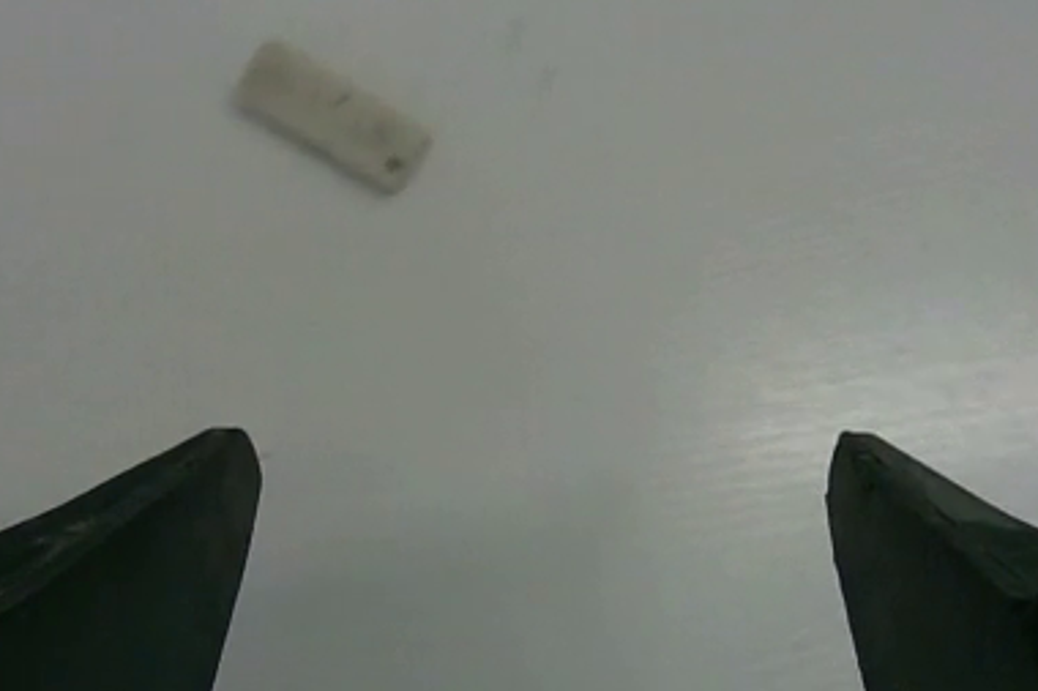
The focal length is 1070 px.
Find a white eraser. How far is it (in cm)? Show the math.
Pixel: (301, 99)
Endpoints: (250, 68), (416, 167)
Apparent size = sqrt((416 - 250)^2 + (167 - 68)^2) = 193 px
Real size ≈ 5.6 cm
Distance = focal length * real size / apparent size = 1070 * 5.6 / 193 = 31.0 cm
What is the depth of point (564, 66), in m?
0.311
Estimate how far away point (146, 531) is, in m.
0.114
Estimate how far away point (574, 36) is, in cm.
31.2
